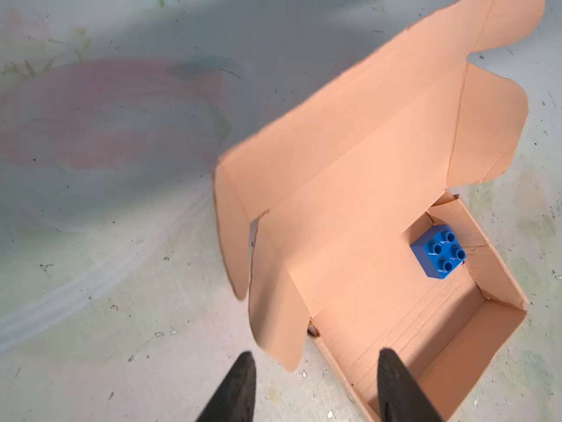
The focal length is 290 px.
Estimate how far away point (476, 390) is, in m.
0.265
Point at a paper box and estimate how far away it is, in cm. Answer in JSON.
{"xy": [339, 179], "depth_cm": 14.1}
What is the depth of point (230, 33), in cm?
24.8
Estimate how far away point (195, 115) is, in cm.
23.2
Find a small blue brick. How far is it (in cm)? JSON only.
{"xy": [437, 250], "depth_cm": 24.7}
